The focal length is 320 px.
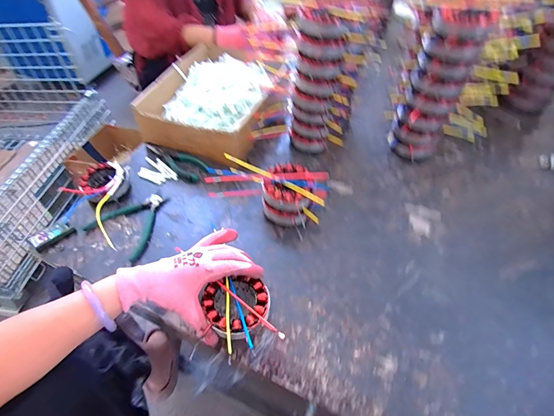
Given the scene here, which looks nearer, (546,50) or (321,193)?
(321,193)

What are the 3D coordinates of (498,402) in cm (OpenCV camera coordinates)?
(24.7, 22.0, 39.4)

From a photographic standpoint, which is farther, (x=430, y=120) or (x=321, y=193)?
(x=430, y=120)

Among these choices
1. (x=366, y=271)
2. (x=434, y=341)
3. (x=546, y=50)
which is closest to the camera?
(x=434, y=341)

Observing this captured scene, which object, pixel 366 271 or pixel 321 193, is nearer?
pixel 366 271

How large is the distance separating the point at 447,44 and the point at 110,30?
47.42 inches

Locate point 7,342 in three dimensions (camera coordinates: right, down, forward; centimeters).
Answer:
(-28.5, 14.3, 30.9)

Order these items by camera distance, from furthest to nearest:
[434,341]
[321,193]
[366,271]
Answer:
1. [321,193]
2. [366,271]
3. [434,341]

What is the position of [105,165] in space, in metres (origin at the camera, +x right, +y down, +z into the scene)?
(-0.337, -0.084, 0.593)

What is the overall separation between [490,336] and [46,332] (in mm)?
537

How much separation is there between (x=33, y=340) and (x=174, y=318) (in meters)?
0.17

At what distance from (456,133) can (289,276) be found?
515 millimetres

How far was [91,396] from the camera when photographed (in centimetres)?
37.2

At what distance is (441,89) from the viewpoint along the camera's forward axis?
1.905ft

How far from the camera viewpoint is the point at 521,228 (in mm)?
563

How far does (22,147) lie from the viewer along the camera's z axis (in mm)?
1390

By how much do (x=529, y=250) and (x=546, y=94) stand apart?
0.44m

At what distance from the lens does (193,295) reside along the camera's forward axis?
388mm

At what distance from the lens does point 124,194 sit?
1.890 feet

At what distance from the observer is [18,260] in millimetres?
933

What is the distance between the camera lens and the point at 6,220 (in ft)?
2.84

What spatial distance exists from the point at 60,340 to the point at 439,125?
68.4cm

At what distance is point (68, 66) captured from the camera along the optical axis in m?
1.16
